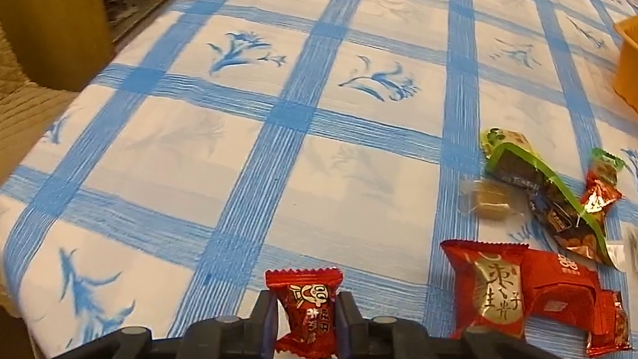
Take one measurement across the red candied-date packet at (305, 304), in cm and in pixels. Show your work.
Physical span ≈ 3.2 cm
Opposite edges: (304, 270), (307, 358)
Span in pixels = √((307 - 304)² + (358 - 270)²) = 88 px
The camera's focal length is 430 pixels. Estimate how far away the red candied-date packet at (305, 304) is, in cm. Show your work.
Depth = focal length × physical span / span in pixels = 430 × 3.2 / 88 = 15.6 cm
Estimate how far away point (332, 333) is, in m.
0.14
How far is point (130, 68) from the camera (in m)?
0.31
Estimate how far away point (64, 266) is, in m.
0.21
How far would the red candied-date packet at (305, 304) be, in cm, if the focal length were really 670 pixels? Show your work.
Depth = focal length × physical span / span in pixels = 670 × 3.2 / 88 = 24.4 cm
